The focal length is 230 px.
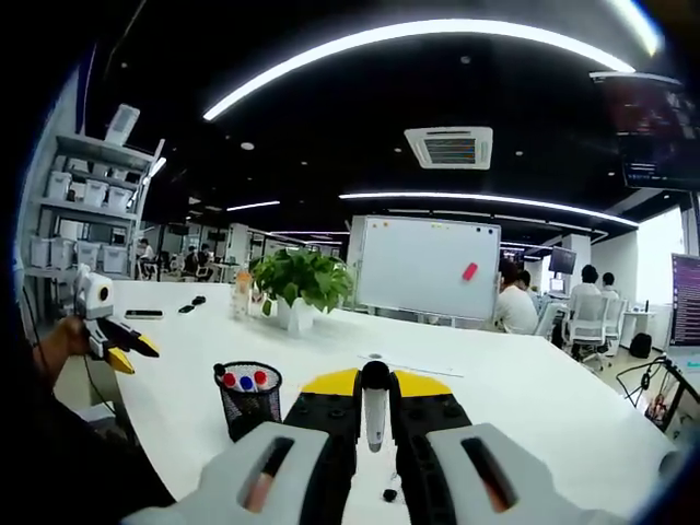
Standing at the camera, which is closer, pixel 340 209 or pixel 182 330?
pixel 182 330

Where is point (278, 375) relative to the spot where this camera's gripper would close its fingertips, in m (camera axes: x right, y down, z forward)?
(-0.126, 0.085, 0.132)

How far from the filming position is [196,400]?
0.830 feet

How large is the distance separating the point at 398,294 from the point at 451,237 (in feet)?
1.61

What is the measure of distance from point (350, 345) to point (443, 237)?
94.9cm

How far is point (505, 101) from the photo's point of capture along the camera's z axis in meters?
1.44

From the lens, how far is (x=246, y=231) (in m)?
4.97

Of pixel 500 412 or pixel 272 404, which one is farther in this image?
pixel 500 412

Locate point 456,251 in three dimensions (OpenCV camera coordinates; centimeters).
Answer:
(55.0, -10.1, 134.3)

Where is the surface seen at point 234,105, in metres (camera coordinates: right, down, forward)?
(-1.478, -1.808, 1.774)

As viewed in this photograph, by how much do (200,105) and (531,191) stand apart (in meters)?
5.03

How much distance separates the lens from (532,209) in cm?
389.6

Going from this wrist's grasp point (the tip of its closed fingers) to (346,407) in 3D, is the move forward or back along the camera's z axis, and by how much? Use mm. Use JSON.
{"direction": "back", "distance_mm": 57}

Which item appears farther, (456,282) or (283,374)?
(456,282)

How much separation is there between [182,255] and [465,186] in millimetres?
6413

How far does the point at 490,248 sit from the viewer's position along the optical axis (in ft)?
4.15

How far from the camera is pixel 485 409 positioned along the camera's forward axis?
0.34 meters

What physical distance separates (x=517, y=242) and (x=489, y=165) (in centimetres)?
336.5

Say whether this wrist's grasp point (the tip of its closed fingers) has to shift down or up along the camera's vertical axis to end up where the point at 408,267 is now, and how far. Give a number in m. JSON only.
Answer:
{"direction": "up", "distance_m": 0.055}

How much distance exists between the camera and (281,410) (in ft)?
1.00

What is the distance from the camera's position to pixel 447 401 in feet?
0.24

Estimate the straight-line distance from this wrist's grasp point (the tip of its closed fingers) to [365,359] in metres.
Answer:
0.52

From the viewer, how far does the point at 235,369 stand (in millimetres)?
255

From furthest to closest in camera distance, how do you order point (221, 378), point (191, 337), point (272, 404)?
point (191, 337) > point (272, 404) > point (221, 378)

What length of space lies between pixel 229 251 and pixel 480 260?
5.34 metres

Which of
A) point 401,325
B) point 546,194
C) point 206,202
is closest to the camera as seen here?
point 401,325

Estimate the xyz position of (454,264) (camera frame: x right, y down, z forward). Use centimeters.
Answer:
(53.5, -2.0, 134.6)
